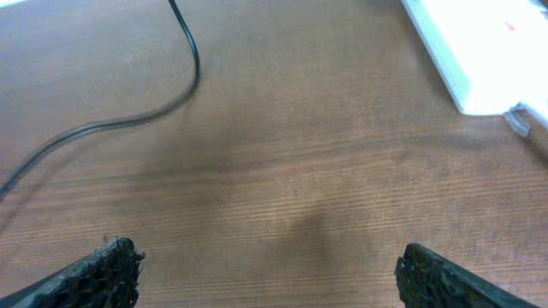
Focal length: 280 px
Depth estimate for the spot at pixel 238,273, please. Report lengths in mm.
157 millimetres.
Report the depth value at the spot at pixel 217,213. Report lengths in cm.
18.0 centimetres.
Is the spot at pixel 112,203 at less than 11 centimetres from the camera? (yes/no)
No.
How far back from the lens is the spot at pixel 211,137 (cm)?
21.6 centimetres.
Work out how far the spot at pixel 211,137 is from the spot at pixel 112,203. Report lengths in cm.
8.7 centimetres.
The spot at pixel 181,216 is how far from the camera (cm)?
18.4 centimetres.
